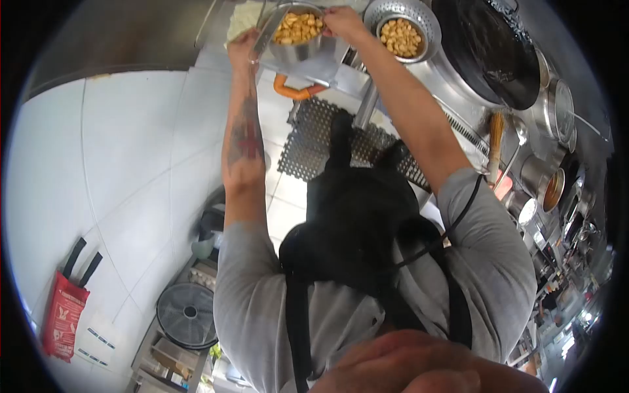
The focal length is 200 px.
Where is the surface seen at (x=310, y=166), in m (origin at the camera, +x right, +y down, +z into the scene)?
(-0.019, -0.263, 1.424)

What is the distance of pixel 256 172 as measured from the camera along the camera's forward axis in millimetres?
366

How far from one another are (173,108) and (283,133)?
86.1cm

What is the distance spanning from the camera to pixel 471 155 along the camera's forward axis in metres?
0.50

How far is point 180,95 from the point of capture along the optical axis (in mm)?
503

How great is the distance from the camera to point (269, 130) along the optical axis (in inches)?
52.20

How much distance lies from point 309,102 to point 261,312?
1.27 metres

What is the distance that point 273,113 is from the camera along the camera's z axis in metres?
1.25

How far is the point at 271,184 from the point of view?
1510 mm

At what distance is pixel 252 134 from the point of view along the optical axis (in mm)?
357

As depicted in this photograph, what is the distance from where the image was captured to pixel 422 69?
0.48 meters

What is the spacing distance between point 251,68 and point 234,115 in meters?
0.10

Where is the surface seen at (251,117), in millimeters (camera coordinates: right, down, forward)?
(-120, -167, 349)

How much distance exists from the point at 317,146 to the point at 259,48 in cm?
108.8

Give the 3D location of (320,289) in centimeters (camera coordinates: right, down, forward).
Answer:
(0.9, 10.4, 22.6)

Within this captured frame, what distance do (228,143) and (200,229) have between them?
3.452 ft

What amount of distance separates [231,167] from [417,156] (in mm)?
326

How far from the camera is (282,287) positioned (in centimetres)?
23.2
